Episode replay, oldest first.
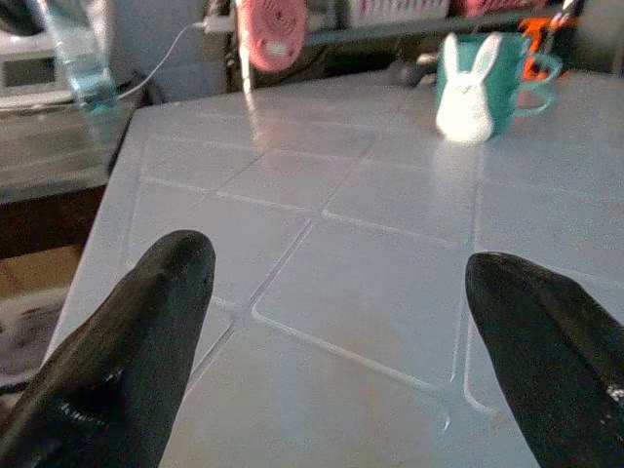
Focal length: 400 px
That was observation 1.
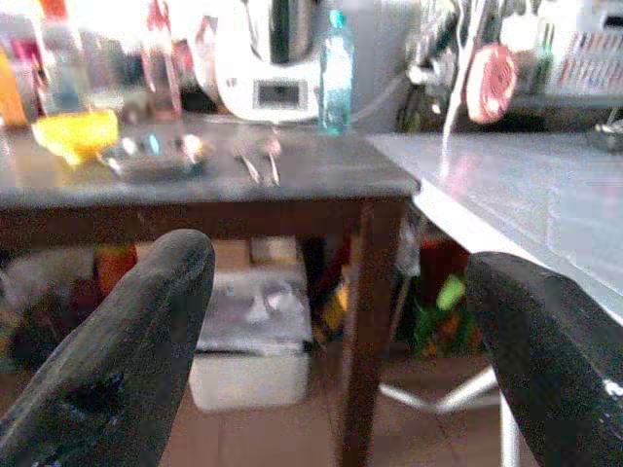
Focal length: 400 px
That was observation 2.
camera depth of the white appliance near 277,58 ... 87 cm
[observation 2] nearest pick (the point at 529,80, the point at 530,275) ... the point at 530,275
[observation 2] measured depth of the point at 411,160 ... 67 cm
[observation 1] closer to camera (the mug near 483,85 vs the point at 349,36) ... the mug near 483,85
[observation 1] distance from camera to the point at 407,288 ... 22 cm
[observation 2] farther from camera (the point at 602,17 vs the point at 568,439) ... the point at 602,17
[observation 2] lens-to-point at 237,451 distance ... 91 cm
